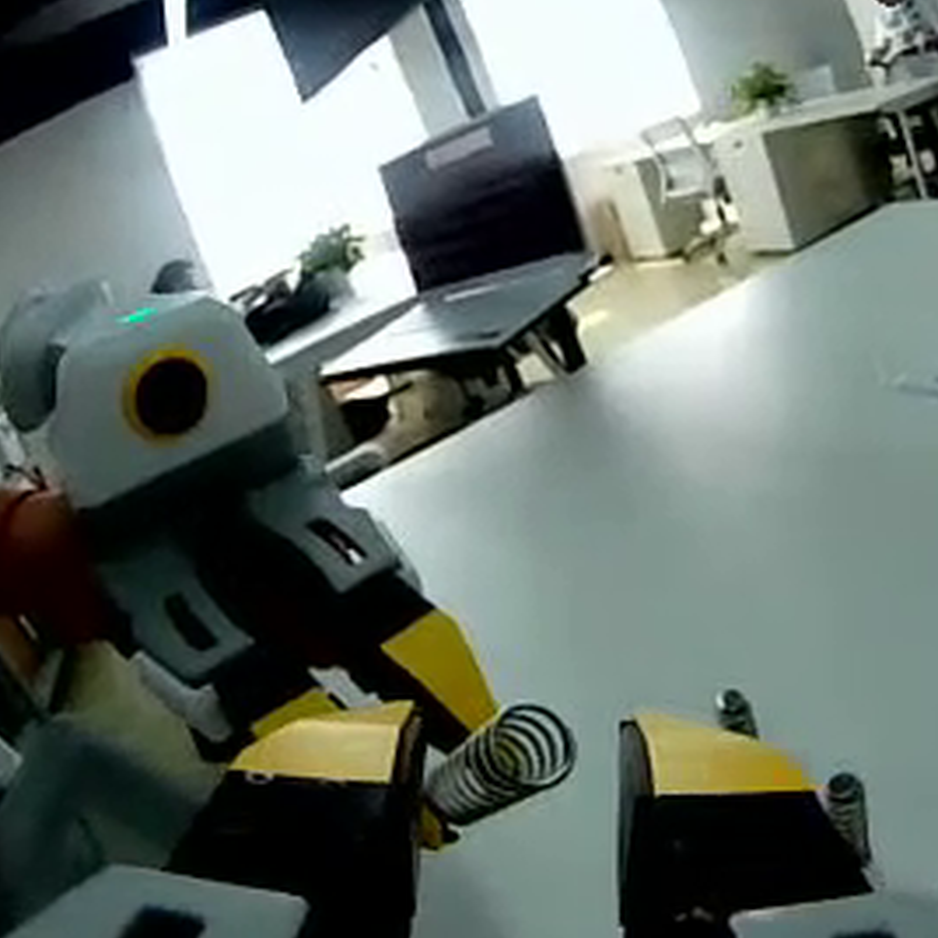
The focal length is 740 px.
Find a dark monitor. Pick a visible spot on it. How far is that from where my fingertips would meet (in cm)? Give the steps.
Where the fingertips would meet: at (520, 702), depth ≈ 12.5 cm
Dark monitor: at (484, 204), depth ≈ 106.7 cm
Ahead = object depth - fingertip depth = 106.7 - 12.5 = 94.2 cm
Right of the fingertips ≈ -2.4 cm
Down from the fingertips ≈ -29.3 cm
Distance = √(ahead² + right² + down²) = √(94.2² + (-2.4)² + (-29.3)²) = 98.7 cm
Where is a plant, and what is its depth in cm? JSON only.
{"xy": [337, 246], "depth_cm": 330.1}
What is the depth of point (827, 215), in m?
3.845
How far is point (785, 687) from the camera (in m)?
0.341
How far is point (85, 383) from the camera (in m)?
0.182
